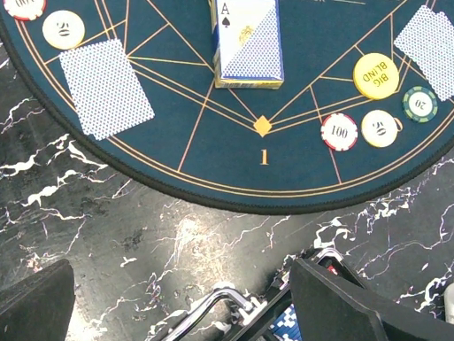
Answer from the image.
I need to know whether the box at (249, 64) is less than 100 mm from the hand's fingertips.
nope

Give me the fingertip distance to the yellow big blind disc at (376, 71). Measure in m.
0.374 m

